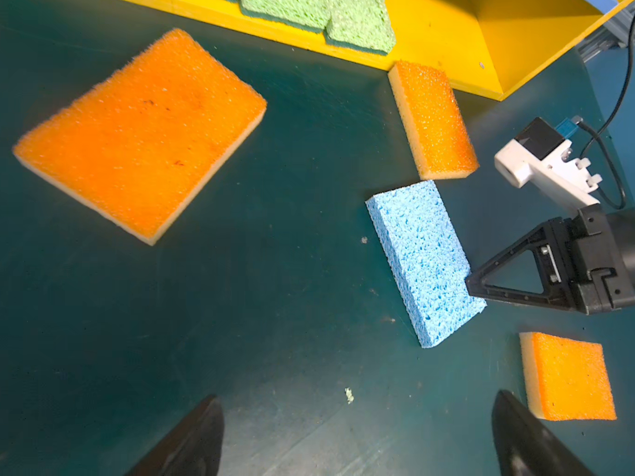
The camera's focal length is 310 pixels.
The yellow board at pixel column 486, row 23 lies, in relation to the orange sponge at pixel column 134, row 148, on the right side of it in the image.
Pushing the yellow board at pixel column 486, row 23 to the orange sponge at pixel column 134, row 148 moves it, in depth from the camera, closer
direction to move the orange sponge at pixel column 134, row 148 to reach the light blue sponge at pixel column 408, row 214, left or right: right
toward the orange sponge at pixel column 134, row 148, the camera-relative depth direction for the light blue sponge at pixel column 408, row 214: closer
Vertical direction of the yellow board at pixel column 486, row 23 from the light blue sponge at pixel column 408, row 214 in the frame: up
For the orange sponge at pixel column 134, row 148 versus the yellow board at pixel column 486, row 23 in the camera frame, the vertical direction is down.
